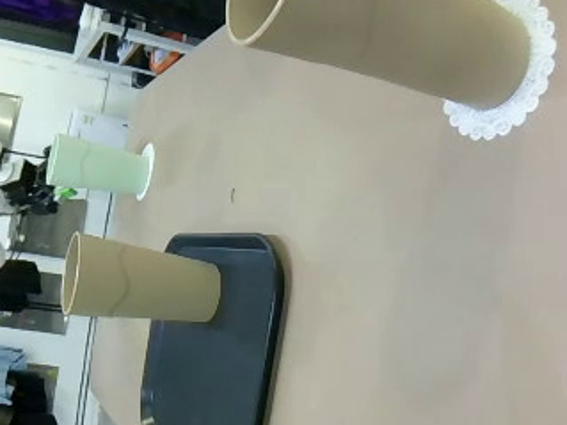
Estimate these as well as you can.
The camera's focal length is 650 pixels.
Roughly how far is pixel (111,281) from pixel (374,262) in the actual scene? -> 283 millimeters
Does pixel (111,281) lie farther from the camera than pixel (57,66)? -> No
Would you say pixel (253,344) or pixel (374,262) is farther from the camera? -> Pixel (253,344)
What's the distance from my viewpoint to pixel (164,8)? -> 2522 millimeters
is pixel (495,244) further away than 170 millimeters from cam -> Yes
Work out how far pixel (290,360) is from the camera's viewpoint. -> 530 millimeters
